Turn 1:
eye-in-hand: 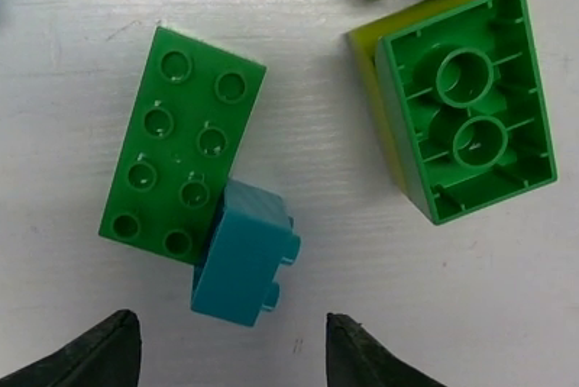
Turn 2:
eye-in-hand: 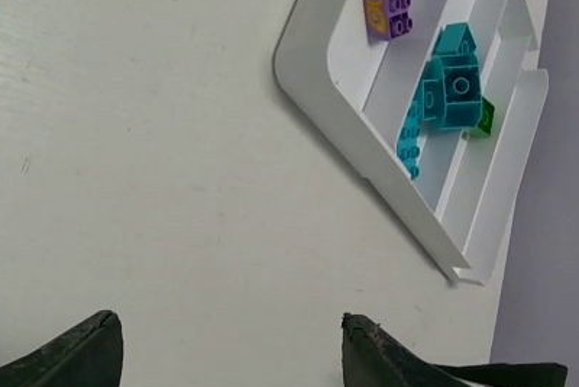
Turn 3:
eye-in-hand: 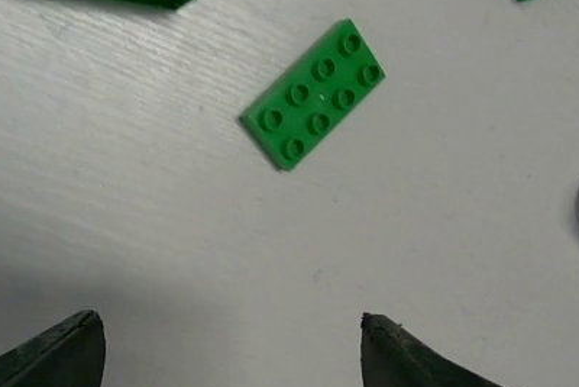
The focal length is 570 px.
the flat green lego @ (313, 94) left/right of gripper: right
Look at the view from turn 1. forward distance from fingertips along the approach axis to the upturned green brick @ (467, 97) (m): 0.03
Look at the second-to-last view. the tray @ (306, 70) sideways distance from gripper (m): 0.04 to the right
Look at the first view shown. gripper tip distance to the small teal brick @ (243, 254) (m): 0.02
